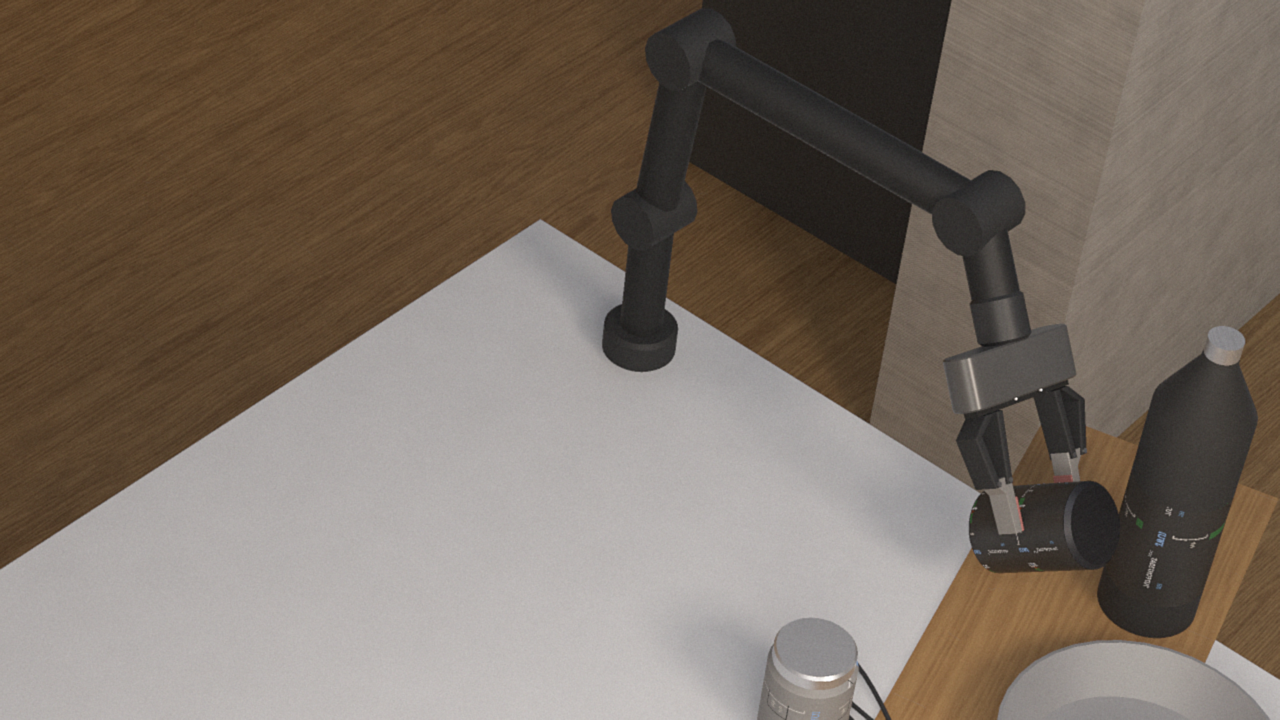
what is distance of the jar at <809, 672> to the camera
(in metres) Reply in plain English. The jar at <809, 672> has a depth from the camera of 2.20 meters.
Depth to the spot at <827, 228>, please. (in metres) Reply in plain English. By my estimate, the spot at <827, 228> is 4.17 meters from the camera.
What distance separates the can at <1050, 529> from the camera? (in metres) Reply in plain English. Along the camera's viewing axis, the can at <1050, 529> is 2.27 meters out.
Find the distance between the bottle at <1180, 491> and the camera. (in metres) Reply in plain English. From the lens, the bottle at <1180, 491> is about 2.28 meters away.
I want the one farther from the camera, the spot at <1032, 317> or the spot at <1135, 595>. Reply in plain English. When the spot at <1032, 317> and the spot at <1135, 595> are compared by camera distance, the farther is the spot at <1032, 317>.
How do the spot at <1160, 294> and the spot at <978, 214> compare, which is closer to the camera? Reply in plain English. Out of the spot at <1160, 294> and the spot at <978, 214>, closest to the camera is the spot at <978, 214>.
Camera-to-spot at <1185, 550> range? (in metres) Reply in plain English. The spot at <1185, 550> sits 2.32 meters from the camera.
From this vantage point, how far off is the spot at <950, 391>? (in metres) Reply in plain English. The spot at <950, 391> appears at a camera distance of 2.27 meters.
